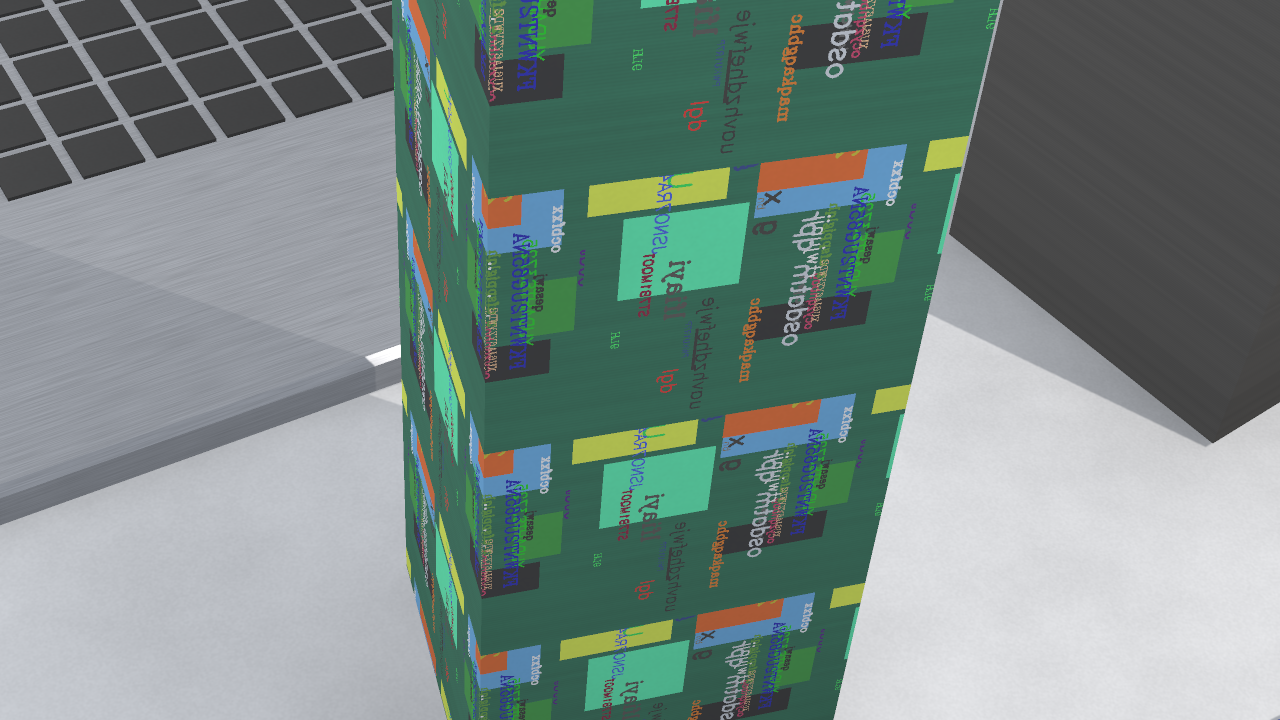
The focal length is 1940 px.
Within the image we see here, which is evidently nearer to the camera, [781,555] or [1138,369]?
[781,555]

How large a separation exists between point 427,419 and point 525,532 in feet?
0.154

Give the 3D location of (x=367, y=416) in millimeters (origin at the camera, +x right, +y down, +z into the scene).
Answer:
(-63, 13, 448)

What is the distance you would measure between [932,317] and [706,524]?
0.584ft

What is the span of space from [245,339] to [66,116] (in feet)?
0.317

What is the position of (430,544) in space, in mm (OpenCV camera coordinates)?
(-40, 35, 372)

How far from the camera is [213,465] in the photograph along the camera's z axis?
43.4 cm

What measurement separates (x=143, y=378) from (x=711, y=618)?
6.31 inches

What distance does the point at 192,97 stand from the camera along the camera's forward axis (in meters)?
0.510

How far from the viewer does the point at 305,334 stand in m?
0.449

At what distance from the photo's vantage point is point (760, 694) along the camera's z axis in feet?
1.191

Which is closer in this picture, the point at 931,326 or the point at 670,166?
the point at 670,166

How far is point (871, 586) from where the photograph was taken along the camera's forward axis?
0.421 metres

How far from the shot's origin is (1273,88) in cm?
40.2

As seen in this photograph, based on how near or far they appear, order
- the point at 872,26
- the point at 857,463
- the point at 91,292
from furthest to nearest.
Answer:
the point at 91,292 → the point at 857,463 → the point at 872,26

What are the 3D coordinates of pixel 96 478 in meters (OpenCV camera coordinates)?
(-0.118, 0.026, 0.421)

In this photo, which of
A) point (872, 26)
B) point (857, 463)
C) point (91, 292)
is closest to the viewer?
point (872, 26)

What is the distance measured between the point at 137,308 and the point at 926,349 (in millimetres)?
189

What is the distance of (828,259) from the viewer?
28.7 centimetres

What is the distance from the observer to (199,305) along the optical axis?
0.453m

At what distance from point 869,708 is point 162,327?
0.598ft

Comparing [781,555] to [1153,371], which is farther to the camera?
[1153,371]

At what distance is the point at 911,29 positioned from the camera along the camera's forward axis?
0.261 metres
